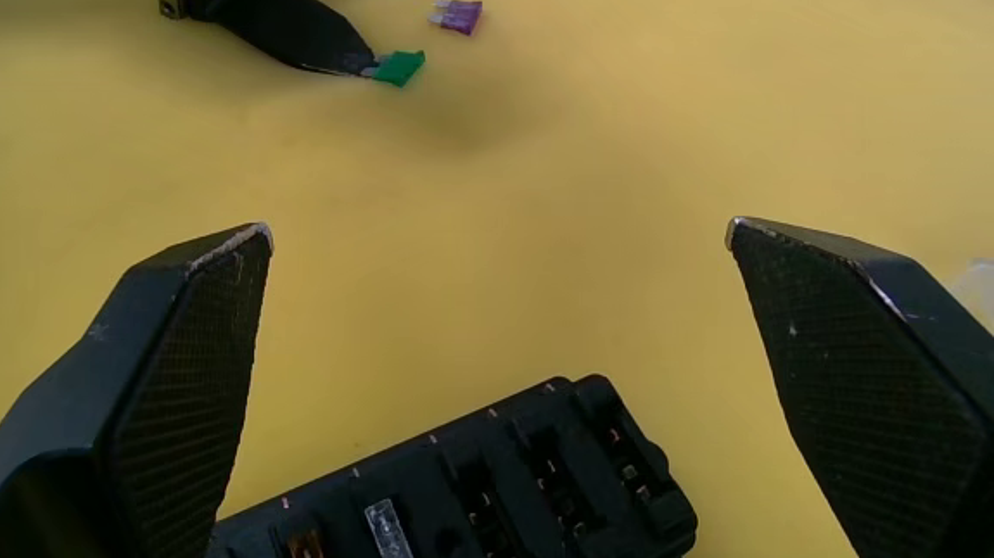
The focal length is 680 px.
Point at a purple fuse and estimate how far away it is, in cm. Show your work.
Position in the image: (458, 16)
Endpoints: (435, 6), (478, 20)
Span in the image = sqrt((478 - 435)**2 + (20 - 6)**2) = 45 px
Physical span ~ 1.9 cm
Depth = focal length * physical span / span in the image = 680 * 1.9 / 45 = 28.7 cm
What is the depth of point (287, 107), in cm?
22.5
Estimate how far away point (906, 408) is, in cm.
6.6
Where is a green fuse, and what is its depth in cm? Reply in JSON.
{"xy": [396, 68], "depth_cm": 24.4}
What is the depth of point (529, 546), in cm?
12.1
